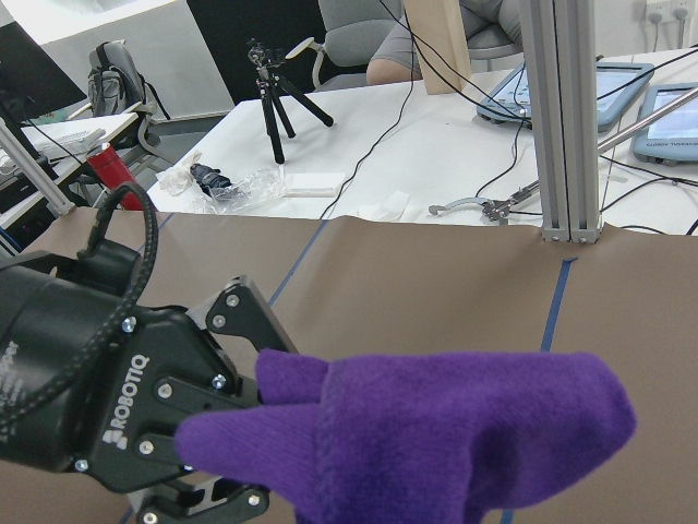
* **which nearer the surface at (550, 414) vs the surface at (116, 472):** surface at (550, 414)
